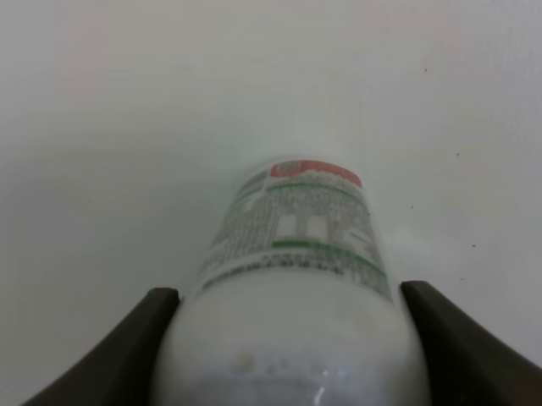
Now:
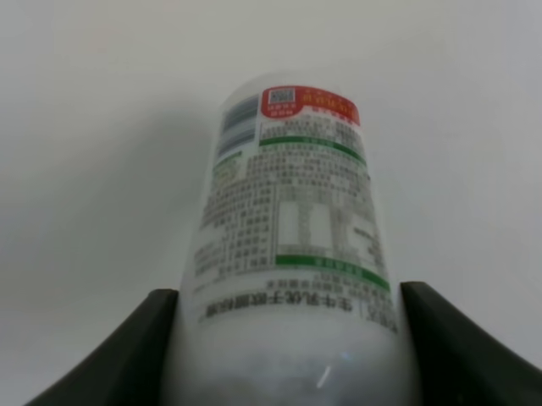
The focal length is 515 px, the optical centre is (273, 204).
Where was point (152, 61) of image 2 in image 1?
[134, 12]
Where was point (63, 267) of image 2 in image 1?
[35, 308]
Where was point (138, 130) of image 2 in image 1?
[121, 116]
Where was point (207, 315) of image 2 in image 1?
on the gripper
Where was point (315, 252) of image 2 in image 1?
moved
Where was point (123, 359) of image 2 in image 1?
on the gripper
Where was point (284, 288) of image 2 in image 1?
moved
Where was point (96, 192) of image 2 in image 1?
[70, 206]
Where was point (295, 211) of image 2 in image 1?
moved
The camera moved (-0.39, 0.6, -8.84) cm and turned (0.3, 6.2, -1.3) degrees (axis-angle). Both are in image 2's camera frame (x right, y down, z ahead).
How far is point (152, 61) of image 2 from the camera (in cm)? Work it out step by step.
In image 1: (134, 12)
Lens distortion: small
Without the rotation = (134, 12) rotated by (-0.3, -6.2, 1.3) degrees = (77, 4)
Disparity in x = 77 - 152 = -75 px
Pixels from centre = 77 - 273 = -196 px
Depth = (focal length * move right - pixels from centre * move ahead) / disparity = (515 * (-0.39) - (-196) * (-8.84)) / (-75) = (-200.85 - 1732.64) / (-75) = -1933.49 / (-75) = 25.8 cm
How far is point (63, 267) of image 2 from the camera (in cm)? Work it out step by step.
In image 1: (35, 308)
Lens distortion: small
Without the rotation = (35, 308) rotated by (-0.3, -6.2, 1.3) degrees = (-39, 311)
Disparity in x = -39 - 63 = -102 px
Pixels from centre = -39 - 273 = -312 px
Depth = (focal length * move right - pixels from centre * move ahead) / disparity = (515 * (-0.39) - (-312) * (-8.84)) / (-102) = (-200.85 - 2758.08) / (-102) = -2958.93 / (-102) = 29.0 cm
